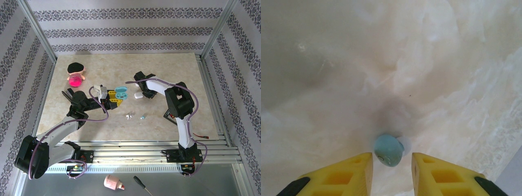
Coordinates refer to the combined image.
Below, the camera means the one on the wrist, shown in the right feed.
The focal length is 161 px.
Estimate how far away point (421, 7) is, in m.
0.078
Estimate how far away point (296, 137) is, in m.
0.071
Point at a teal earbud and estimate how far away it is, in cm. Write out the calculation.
Pixel: (389, 150)
Endpoints: (389, 166), (393, 137)
Span in pixels = sqrt((393 - 389)^2 + (166 - 137)^2) = 29 px
Physical span: about 1.7 cm
Distance = focal length * physical span / span in pixels = 161 * 1.7 / 29 = 9.4 cm
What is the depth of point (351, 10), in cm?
6.2
